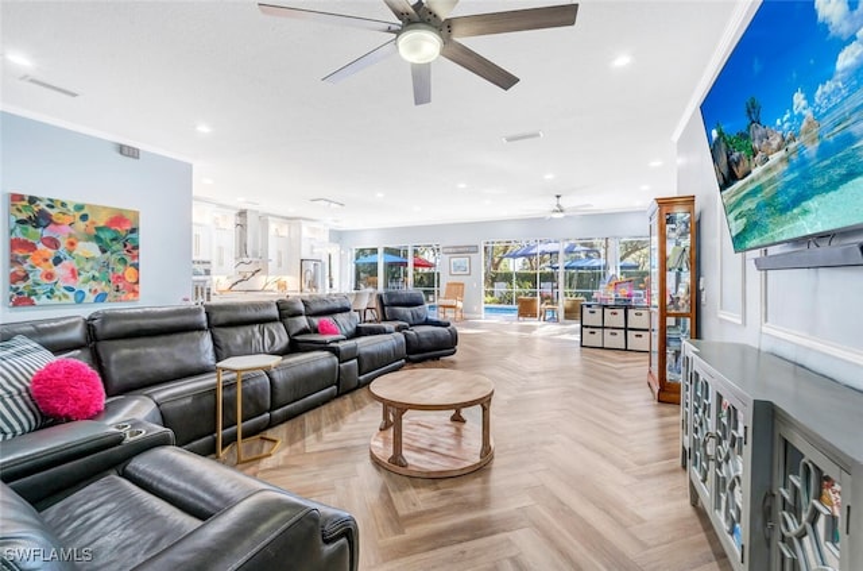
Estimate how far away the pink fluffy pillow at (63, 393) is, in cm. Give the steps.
Edges: (30, 389), (105, 389)
Actual size ≈ 35.8 cm
Apparent size = 105 − 30 = 75 px
Focal length ≈ 370 px
Distance = focal length × actual size ÷ apparent size = 370 × 35.8 ÷ 75 = 176.6 cm
